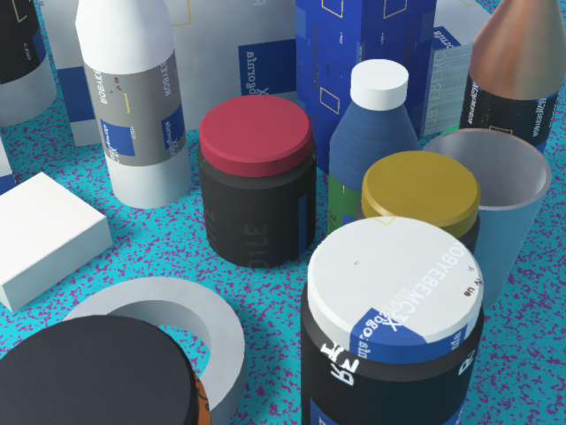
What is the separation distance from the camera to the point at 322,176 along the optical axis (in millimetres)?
581

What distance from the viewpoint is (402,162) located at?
369 mm

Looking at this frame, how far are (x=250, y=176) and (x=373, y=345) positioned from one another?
0.195 meters

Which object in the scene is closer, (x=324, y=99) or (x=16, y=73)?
(x=324, y=99)

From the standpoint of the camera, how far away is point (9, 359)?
0.290 metres

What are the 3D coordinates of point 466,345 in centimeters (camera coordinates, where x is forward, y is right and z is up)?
(29.6, 7.2, -5.2)

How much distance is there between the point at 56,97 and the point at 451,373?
48.7cm

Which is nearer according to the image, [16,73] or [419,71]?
[419,71]

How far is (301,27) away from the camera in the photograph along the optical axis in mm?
524

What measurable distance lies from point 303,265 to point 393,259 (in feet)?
0.686

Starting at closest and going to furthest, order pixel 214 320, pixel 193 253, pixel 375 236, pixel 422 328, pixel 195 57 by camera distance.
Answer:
pixel 422 328 → pixel 375 236 → pixel 214 320 → pixel 193 253 → pixel 195 57

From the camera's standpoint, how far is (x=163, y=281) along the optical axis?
0.472 metres

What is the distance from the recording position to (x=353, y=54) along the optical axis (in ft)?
1.609

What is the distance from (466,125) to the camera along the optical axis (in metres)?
0.495

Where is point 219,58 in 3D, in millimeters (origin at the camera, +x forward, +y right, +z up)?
(589, -49, 119)

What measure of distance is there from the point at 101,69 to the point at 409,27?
0.665 feet

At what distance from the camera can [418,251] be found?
310 millimetres

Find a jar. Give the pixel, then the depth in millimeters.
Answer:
(389,325), 282 millimeters
